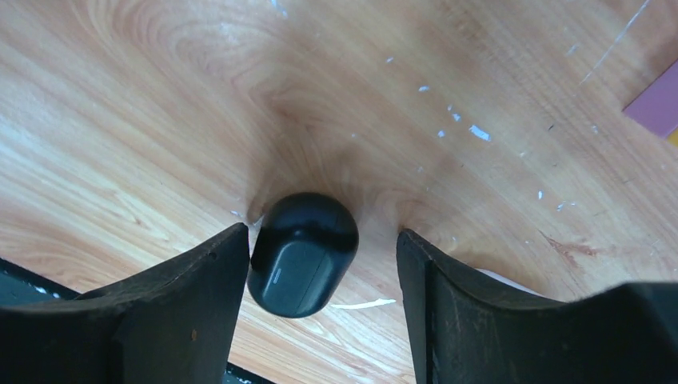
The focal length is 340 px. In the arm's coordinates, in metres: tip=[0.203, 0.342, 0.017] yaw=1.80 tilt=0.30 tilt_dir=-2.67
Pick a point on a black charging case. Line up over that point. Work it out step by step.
Black charging case: at (307, 240)
Going straight down, the gripper lands at: (321, 231)
Offset right in the picture ~ -0.003 m
Offset up in the picture ~ 0.010 m (measured in the arm's xy plane; from this camera angle, the point appears below the landing spot)
Picture right, in the arm's axes = (cos(yaw), sin(yaw)) = (cos(1.80), sin(1.80)) = (-0.227, 0.974)
Picture up, in the arm's axes = (-sin(yaw), cos(yaw)) = (-0.974, -0.227)
Move = offset right * picture right + offset up * picture up = -0.003 * (-0.227, 0.974) + 0.010 * (-0.974, -0.227) = (-0.009, -0.005) m
Goal = tip + move = (0.203, 0.342) + (-0.009, -0.005) = (0.194, 0.337) m
Distance to move = sqrt((-0.009)**2 + (-0.005)**2) = 0.010 m
Lined up to begin with (within 0.02 m)? 0.010 < 0.02, so yes
